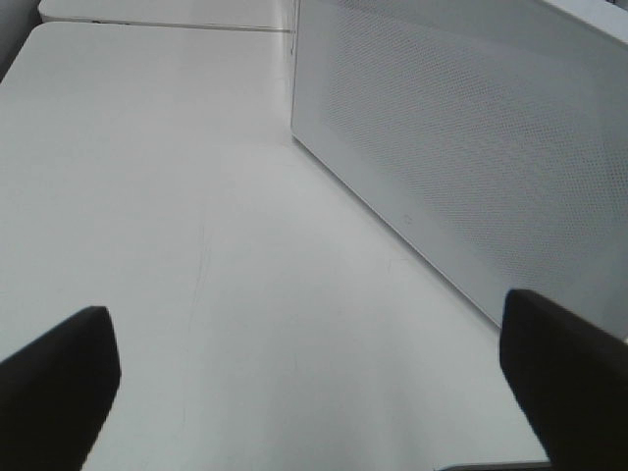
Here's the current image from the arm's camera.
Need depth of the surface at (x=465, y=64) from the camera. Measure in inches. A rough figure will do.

It's about 12 inches away.

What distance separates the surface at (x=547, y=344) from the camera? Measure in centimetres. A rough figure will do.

Its depth is about 10 centimetres.

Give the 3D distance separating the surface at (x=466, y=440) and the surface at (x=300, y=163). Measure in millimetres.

Straight line: 300 millimetres.

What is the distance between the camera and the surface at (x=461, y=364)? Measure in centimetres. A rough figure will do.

Around 38 centimetres.

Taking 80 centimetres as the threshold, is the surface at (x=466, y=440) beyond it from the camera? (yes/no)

no

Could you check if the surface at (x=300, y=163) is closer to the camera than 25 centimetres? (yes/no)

no

